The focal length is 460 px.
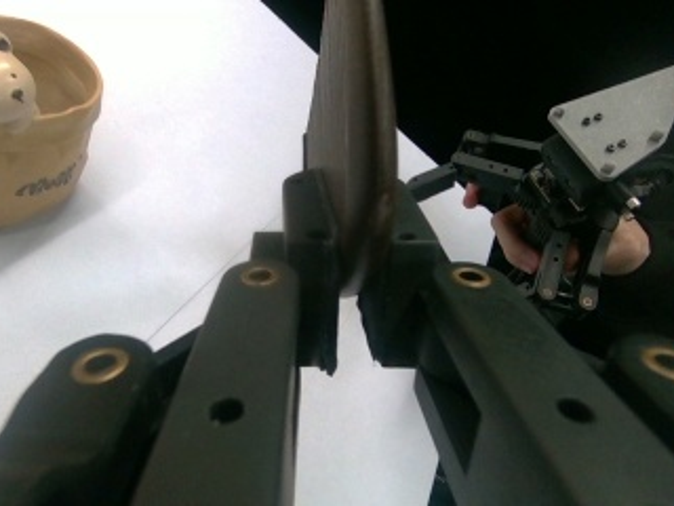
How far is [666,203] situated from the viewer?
1.10 m

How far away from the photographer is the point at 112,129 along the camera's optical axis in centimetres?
31.4

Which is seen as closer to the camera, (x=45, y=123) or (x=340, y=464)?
(x=45, y=123)

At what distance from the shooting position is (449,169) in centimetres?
33.6

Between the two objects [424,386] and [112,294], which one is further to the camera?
[112,294]

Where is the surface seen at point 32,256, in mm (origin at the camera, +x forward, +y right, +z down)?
(234, -163, 2)

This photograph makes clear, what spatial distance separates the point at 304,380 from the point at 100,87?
0.20 metres

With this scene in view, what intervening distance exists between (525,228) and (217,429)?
13.09 inches

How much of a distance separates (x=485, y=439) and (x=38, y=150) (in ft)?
0.73

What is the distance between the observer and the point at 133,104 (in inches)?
13.36

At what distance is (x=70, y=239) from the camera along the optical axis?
25.2 centimetres

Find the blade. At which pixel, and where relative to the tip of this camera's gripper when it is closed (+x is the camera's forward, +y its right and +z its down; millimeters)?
(348, 138), offset (-27, 4, -16)

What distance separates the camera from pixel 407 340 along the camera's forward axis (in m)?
0.09

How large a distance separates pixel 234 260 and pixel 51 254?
0.370 ft

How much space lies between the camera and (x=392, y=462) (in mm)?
298

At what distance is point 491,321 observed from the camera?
0.233ft

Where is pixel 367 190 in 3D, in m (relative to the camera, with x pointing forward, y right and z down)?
(0.080, 0.005, -0.011)

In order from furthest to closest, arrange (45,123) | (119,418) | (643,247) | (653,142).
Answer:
(643,247) > (653,142) > (45,123) > (119,418)
